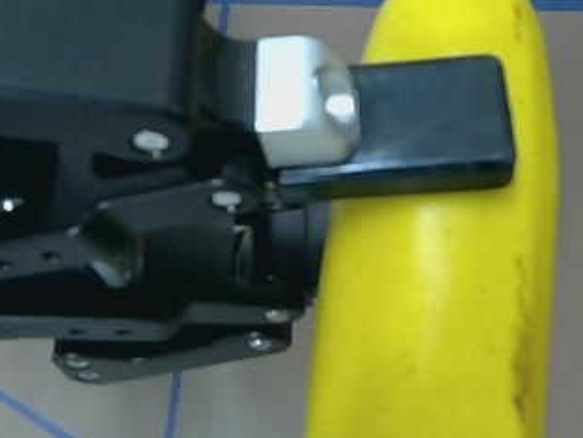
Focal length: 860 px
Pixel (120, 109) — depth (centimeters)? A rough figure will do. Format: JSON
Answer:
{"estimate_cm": 12}
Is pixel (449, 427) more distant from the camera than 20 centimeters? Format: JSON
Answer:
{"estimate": false}
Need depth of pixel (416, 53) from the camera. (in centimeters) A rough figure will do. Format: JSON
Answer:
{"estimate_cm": 16}
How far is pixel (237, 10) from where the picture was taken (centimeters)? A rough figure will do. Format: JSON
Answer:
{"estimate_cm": 65}
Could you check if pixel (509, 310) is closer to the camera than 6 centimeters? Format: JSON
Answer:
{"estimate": false}
